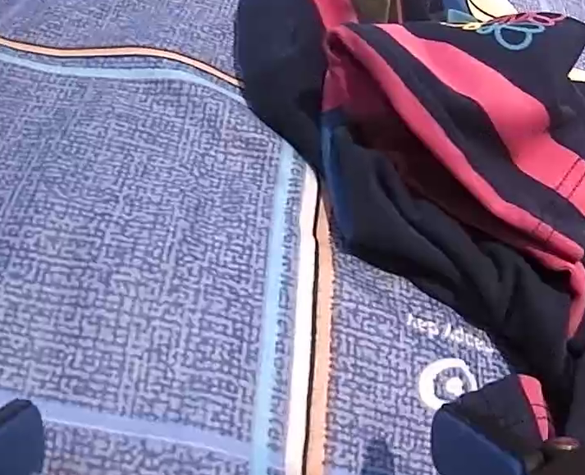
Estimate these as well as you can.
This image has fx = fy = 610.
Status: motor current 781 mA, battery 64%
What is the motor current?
781 mA
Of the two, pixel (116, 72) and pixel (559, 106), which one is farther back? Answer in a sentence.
Pixel (116, 72) is the farther one.
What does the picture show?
A crumpled dark garment with pinkish-red stripes lies on a blue patterned fabric, with the gripper's jaws at the bottom edge.
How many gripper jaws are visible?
Two
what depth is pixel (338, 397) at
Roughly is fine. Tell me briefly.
Looks like 187mm.
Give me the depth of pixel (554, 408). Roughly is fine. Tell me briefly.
About 198mm from the camera.
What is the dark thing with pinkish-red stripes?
It is a crumpled piece of clothing.
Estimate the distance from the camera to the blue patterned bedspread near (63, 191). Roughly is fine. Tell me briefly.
Close to 206mm.
